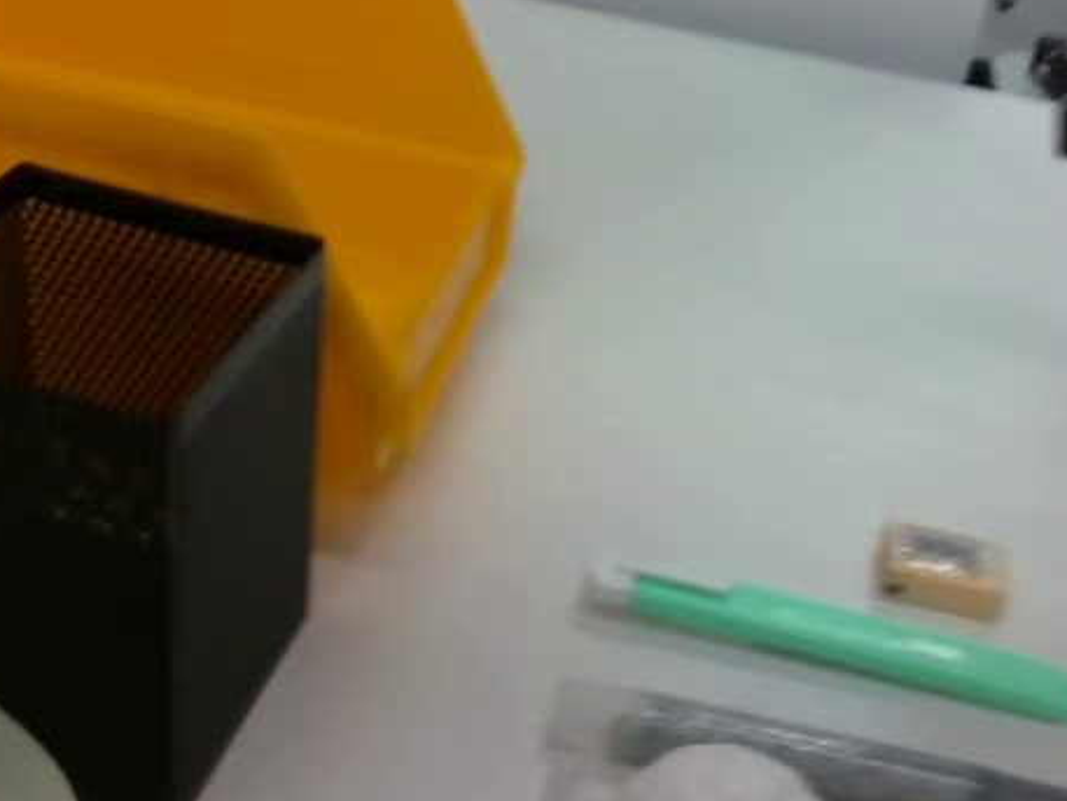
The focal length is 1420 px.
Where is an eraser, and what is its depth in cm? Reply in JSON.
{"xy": [942, 566], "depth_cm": 38.7}
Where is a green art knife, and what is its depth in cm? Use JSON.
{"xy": [837, 641], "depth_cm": 36.3}
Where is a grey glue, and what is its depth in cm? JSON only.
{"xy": [883, 781], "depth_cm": 32.2}
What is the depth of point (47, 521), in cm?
26.2
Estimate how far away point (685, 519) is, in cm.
41.2
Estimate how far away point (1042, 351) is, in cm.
52.1
